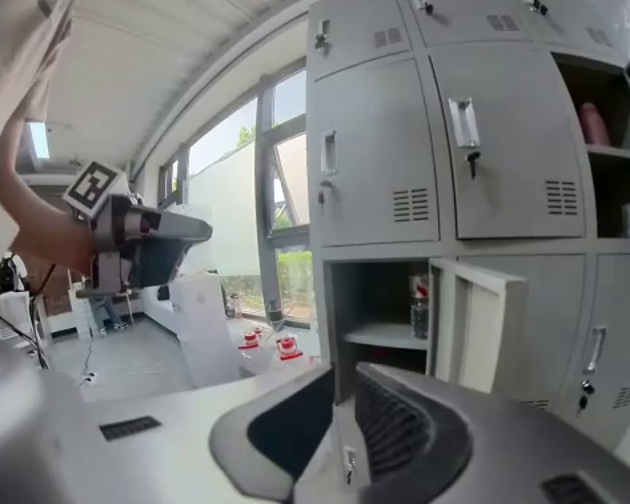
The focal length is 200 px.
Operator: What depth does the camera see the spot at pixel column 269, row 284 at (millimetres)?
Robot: roughly 1628 mm
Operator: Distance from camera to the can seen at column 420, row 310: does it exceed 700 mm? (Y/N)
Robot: N
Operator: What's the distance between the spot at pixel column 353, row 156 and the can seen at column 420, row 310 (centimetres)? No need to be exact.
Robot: roughly 37 cm
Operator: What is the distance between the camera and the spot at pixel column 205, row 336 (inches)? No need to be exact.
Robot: roughly 48 in
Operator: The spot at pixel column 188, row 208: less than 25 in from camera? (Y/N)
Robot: N
